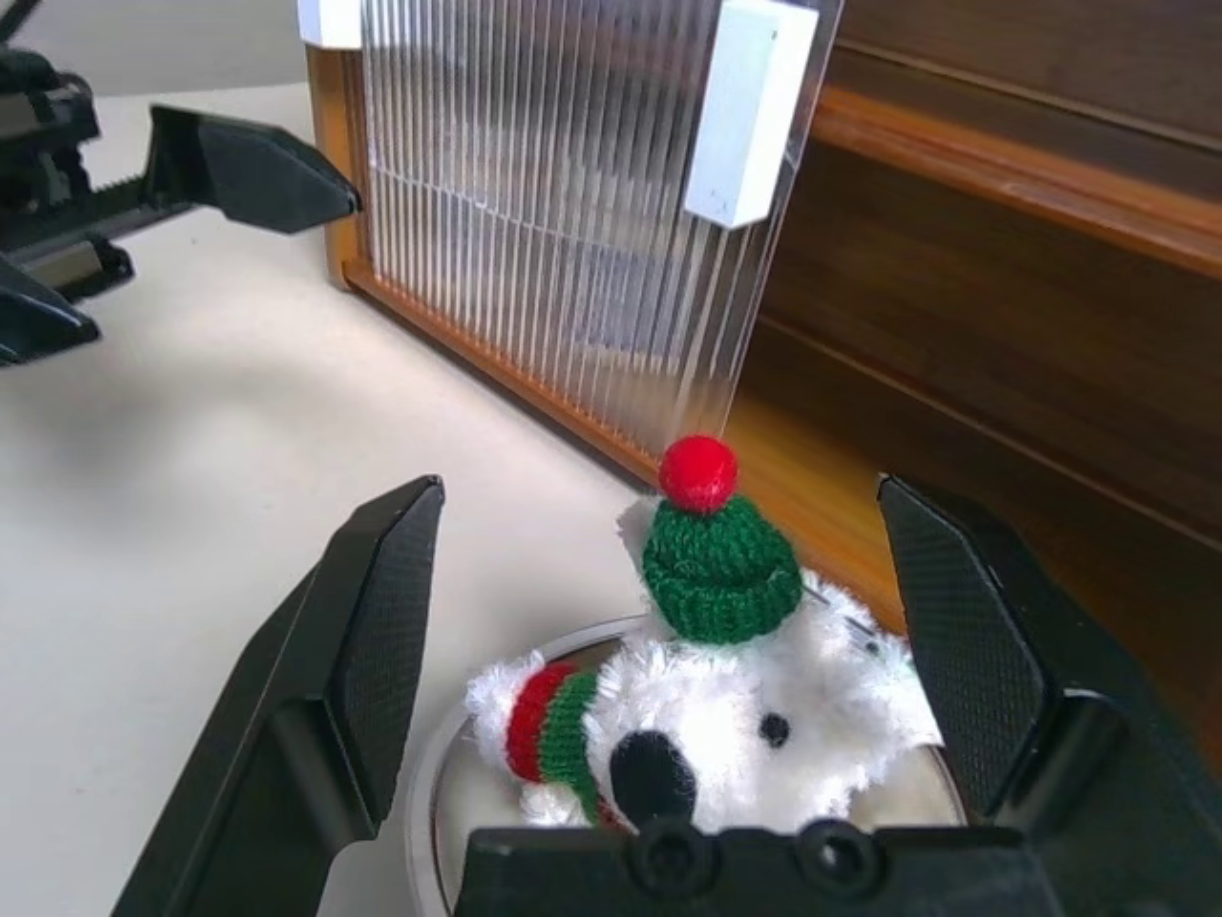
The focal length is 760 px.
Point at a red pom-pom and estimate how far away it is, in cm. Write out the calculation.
Location: (697, 476)
Edges: (659, 474), (736, 474)
Apparent size = 736 - 659 = 77 px
True size: about 1.4 cm
Distance = focal length * true size / apparent size = 760 * 1.4 / 77 = 13.8 cm
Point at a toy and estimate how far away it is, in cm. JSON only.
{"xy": [757, 702], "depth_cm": 14.8}
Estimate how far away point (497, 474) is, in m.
0.32
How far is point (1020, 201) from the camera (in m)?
0.19
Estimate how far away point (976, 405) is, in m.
0.36
